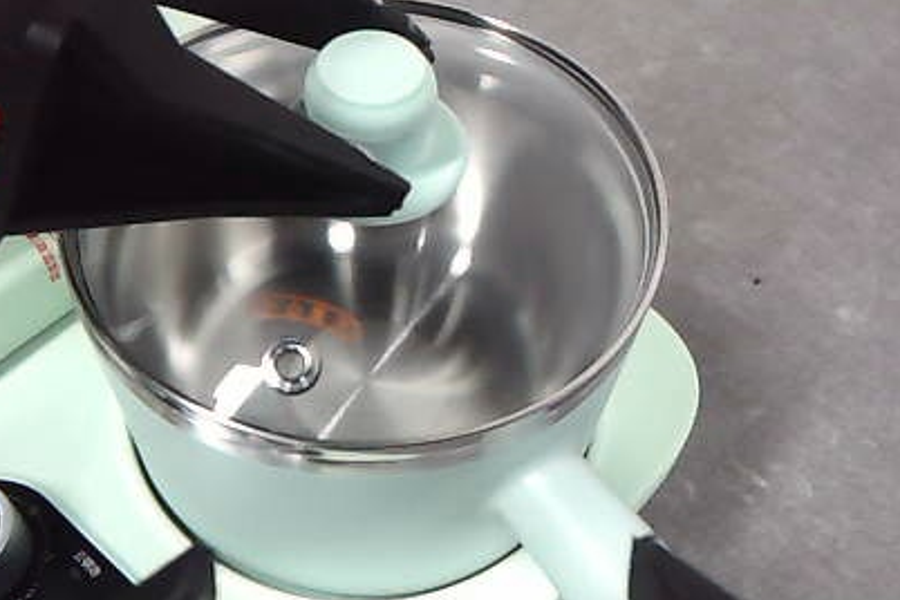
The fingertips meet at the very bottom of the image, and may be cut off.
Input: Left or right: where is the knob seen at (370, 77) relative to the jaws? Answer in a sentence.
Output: It's left for the knob seen at (370, 77).
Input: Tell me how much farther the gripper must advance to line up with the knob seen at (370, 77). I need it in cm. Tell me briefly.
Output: Roughly 13.1 cm ahead of the tips.
